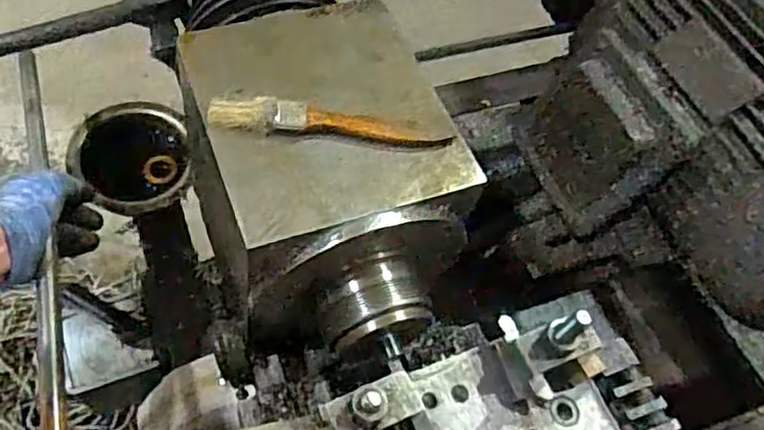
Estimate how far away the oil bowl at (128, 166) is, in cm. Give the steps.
Edges: (65, 159), (191, 159)
Real span parallel to the image plane ≈ 13.0 cm
Apparent span = 191 − 65 = 126 px
Focal length ≈ 670 px
Distance from the camera = focal length × real span / apparent span = 670 × 13.0 / 126 = 69.1 cm
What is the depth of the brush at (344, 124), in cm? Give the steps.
Edges: (207, 113), (454, 135)
Real span parallel to the image plane ≈ 15.3 cm
Apparent span = √((454 − 207)² + (135 − 113)²) = 248 px
Distance from the camera = focal length × real span / apparent span = 670 × 15.3 / 248 = 41.3 cm
